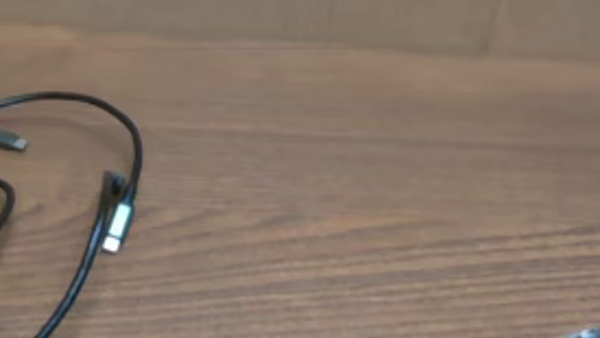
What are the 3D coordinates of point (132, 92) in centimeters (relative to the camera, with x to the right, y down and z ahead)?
(-12.2, -5.5, 50.2)

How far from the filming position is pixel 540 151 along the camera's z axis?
520 millimetres

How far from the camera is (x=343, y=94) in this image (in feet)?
1.812

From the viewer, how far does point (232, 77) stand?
547mm

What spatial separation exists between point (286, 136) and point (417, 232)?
11.7 centimetres

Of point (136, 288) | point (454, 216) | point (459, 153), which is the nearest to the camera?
point (136, 288)

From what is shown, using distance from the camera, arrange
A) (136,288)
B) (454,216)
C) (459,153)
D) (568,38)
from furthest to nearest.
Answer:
(568,38) → (459,153) → (454,216) → (136,288)

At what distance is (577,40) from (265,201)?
402 millimetres

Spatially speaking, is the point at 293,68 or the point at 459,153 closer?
the point at 459,153

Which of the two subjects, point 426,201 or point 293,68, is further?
point 293,68

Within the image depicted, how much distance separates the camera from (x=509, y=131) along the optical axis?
0.539m

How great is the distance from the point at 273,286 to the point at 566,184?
231 millimetres

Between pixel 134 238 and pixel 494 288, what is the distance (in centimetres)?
19.0

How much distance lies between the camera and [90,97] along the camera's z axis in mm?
489

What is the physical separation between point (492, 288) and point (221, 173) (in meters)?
0.166

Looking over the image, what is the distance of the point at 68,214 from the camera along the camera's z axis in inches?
14.81

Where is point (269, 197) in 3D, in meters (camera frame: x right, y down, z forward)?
(-0.019, 0.016, 0.421)

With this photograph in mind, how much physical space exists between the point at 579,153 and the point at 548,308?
181 mm

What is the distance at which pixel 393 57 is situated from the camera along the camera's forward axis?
625 mm

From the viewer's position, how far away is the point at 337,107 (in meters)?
0.529

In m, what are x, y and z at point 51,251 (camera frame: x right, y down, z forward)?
(-0.126, 0.042, 0.349)

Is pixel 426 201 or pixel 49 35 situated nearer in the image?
pixel 426 201

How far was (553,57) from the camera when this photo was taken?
26.65 inches
